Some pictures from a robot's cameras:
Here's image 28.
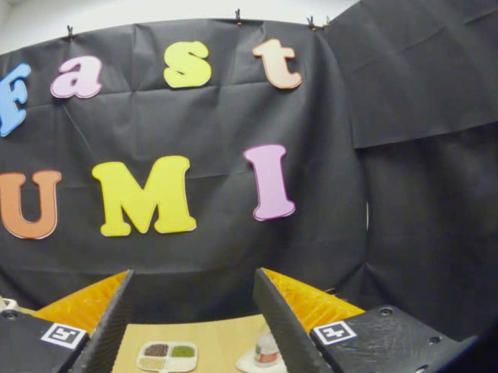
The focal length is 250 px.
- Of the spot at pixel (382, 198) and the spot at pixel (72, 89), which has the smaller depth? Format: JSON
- {"value": "spot at pixel (72, 89)"}
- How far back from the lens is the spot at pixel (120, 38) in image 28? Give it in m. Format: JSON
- {"value_m": 0.672}
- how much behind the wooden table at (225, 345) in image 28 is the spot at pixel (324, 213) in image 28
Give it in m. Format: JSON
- {"value_m": 0.352}
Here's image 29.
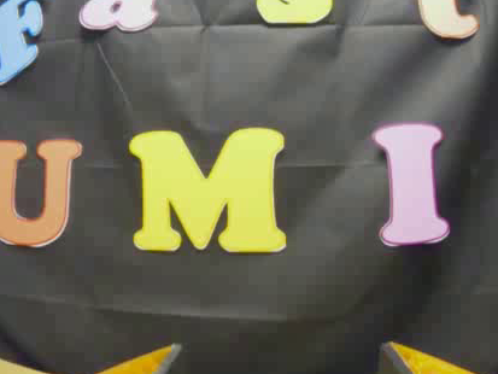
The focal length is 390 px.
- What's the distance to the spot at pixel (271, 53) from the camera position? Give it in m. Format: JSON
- {"value_m": 0.785}
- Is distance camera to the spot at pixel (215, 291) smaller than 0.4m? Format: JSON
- {"value": false}
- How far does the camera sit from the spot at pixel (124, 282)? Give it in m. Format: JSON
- {"value_m": 0.808}
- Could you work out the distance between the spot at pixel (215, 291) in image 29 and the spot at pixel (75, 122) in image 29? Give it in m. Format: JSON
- {"value_m": 0.531}
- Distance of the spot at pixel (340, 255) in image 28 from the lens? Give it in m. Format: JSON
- {"value_m": 0.932}
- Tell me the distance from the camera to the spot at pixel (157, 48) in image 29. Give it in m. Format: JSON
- {"value_m": 0.803}
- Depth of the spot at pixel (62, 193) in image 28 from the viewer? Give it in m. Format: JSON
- {"value_m": 0.657}
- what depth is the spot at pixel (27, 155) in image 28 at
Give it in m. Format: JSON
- {"value_m": 0.600}
